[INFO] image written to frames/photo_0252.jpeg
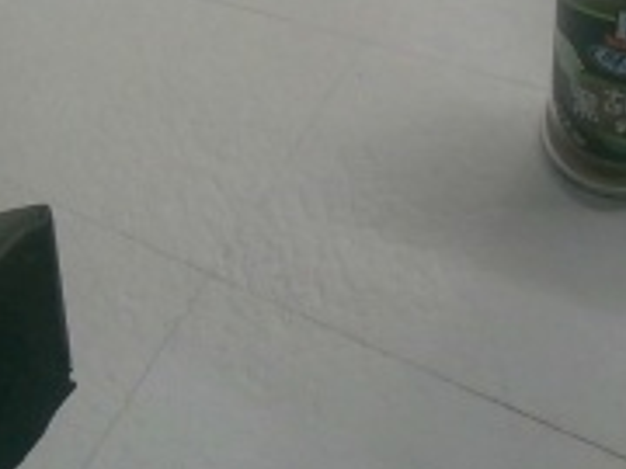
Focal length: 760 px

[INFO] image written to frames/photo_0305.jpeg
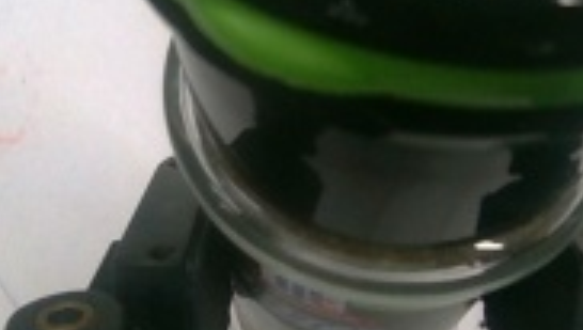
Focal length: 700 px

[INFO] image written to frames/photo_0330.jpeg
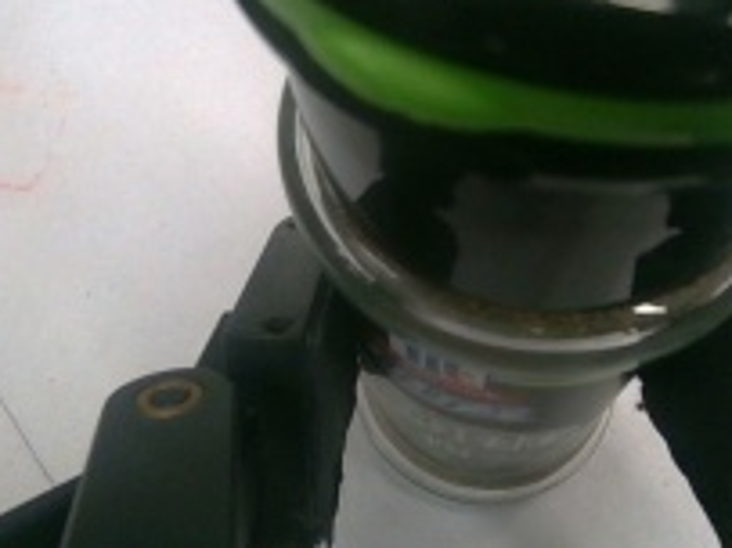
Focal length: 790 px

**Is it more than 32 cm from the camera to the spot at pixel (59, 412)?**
No

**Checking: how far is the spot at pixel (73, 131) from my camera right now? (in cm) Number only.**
15.8

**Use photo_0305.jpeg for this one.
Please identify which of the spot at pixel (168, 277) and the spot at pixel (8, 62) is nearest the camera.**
spot at pixel (168, 277)

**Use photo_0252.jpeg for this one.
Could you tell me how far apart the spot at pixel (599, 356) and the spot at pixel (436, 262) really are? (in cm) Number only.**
4.7

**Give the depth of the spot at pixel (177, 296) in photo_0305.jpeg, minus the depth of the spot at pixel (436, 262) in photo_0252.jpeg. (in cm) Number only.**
-12.8

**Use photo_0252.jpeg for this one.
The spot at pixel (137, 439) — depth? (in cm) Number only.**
19.4

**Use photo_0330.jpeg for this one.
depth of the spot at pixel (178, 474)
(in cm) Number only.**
6.0

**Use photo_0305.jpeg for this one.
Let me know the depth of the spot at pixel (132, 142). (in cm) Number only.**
18.6

